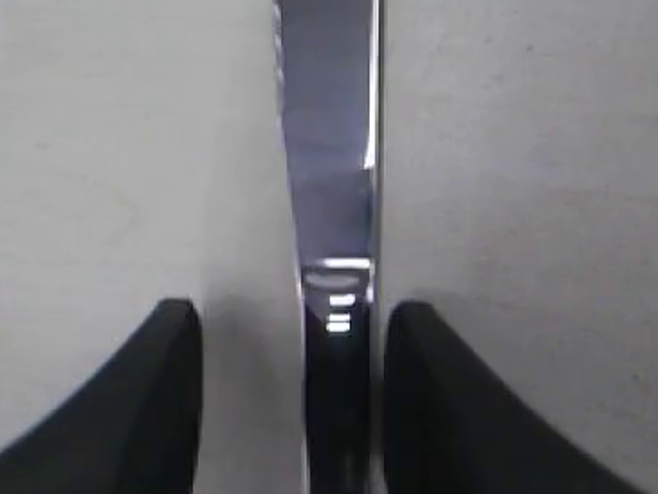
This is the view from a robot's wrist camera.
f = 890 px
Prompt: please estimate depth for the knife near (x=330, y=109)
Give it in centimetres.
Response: 13.5

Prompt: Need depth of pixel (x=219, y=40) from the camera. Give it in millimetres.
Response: 139

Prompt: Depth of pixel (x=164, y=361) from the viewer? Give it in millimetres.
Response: 100

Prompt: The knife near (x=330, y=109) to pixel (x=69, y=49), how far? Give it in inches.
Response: 1.8

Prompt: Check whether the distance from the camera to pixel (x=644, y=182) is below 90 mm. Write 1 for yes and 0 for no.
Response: 0

